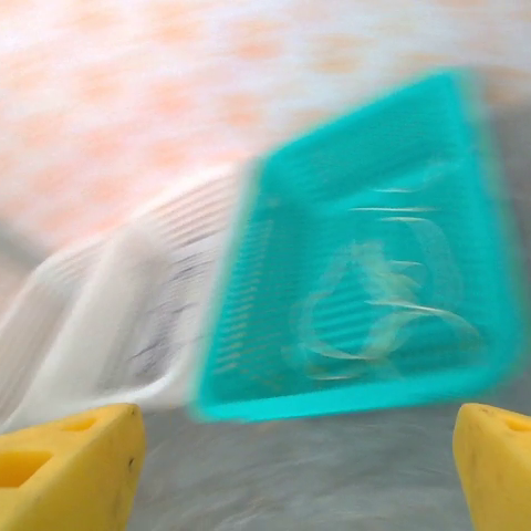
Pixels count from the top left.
Counting only the direction the gripper points, the teal basket near (x=373, y=287) is ahead of the jaw tips by thirteen inches.
Relative to the gripper, the teal basket near (x=373, y=287) is on the right.
